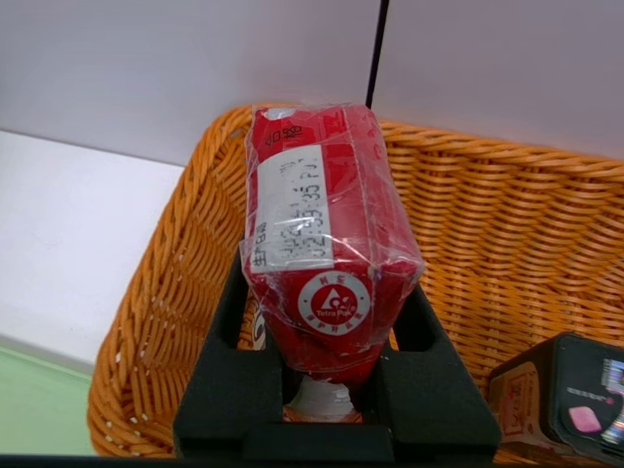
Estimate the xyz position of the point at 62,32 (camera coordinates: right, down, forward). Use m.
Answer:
(-0.145, -0.117, 0.234)

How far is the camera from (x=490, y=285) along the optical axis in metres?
0.273

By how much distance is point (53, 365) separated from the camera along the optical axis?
0.809ft

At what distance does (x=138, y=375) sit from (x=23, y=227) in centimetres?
20.4

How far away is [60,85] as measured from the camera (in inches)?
10.85

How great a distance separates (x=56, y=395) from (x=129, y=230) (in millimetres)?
120

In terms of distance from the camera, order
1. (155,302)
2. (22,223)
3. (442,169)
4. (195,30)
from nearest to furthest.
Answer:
(155,302)
(195,30)
(442,169)
(22,223)

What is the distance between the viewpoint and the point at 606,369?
0.551 feet

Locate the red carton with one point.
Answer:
(325,234)

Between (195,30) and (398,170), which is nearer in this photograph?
(195,30)

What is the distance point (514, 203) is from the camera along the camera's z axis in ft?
0.791

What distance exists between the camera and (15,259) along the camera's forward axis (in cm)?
29.0

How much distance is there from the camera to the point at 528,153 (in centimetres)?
22.3

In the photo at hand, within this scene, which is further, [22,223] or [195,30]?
[22,223]

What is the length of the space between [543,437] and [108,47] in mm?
287

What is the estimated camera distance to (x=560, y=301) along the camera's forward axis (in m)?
0.268

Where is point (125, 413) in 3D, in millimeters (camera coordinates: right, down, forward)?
(-76, 73, 164)

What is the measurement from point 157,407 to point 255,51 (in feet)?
0.583
